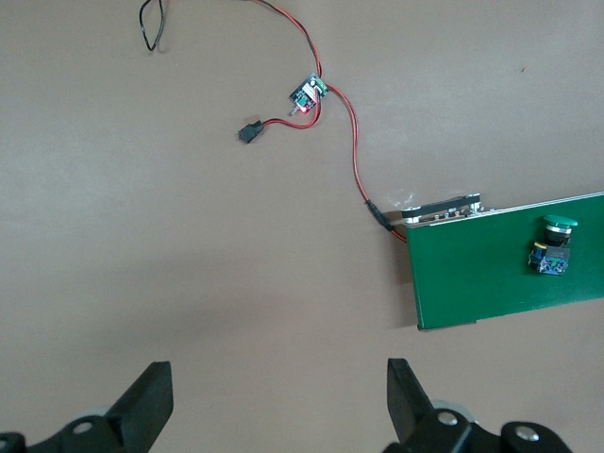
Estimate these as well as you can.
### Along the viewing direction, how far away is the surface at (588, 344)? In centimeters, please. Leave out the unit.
60.2

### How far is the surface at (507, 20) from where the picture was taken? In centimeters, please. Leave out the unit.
52.8

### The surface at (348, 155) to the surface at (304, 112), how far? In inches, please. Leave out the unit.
3.6

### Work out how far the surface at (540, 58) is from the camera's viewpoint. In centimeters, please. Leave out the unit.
53.7

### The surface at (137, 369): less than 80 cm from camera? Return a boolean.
True

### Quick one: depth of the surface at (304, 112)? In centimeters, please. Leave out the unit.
54.1

